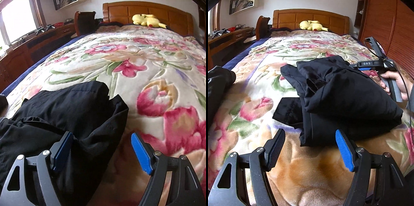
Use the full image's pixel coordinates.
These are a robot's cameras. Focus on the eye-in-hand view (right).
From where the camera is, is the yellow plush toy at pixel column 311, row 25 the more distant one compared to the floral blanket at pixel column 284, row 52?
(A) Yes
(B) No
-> A
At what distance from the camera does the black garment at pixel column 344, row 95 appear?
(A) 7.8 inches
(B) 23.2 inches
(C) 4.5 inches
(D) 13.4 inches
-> C
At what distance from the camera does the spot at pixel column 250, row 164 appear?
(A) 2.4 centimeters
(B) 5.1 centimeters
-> B
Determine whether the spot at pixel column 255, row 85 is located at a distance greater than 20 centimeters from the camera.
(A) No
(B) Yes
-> B
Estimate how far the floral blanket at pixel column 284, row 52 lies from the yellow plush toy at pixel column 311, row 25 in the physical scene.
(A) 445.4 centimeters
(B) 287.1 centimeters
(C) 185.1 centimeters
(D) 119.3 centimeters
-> D
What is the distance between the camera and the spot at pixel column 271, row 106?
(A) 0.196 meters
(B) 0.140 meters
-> A
